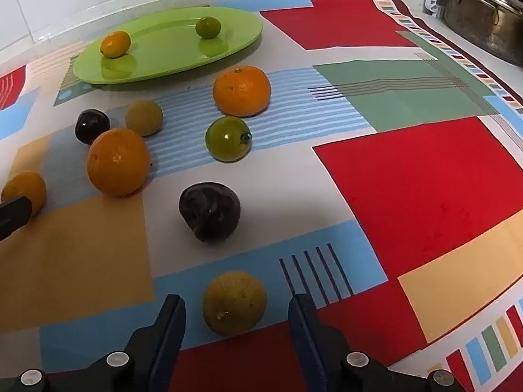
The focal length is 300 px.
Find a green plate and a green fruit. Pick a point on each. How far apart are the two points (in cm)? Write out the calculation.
Green plate: at (165, 41), depth ≈ 31.2 cm
Green fruit: at (228, 136), depth ≈ 17.2 cm
Offset across the image ≈ 18.6 cm
Depth offset = 31.2 − 17.2 = 14.0 cm
Distance = √(offset across the image² + depth offset²) = √(18.6² + 14.0²) = 23.3 cm
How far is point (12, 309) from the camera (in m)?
0.139
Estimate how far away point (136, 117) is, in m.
0.196
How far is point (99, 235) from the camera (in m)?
0.164
